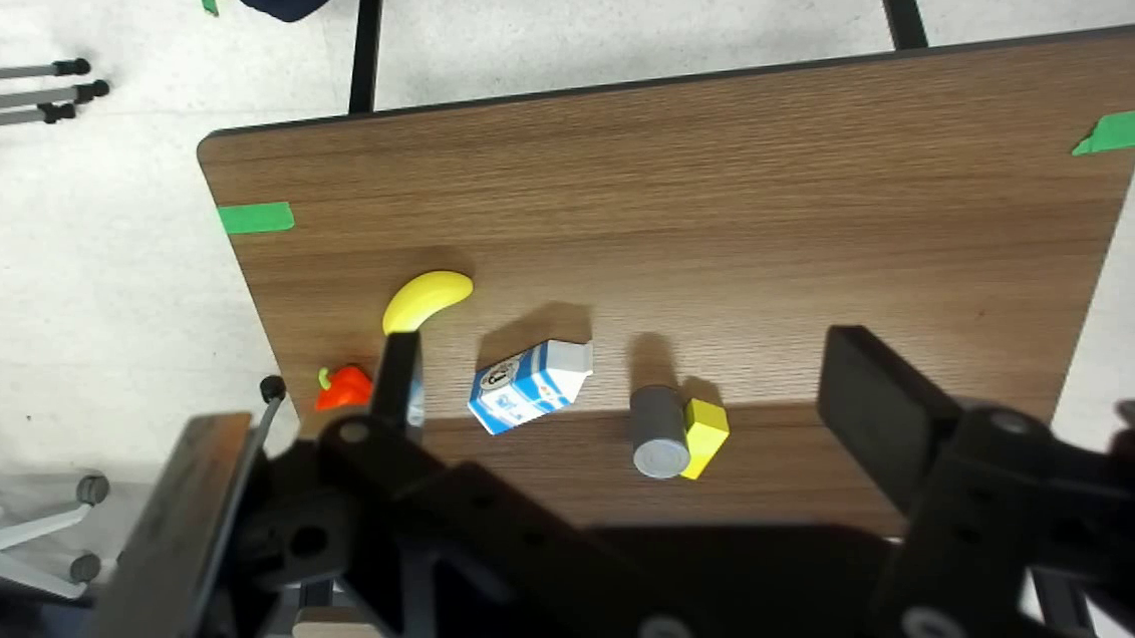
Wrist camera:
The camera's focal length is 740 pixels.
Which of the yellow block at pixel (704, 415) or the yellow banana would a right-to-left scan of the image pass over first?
the yellow block

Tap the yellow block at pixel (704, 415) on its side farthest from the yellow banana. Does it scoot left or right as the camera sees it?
left

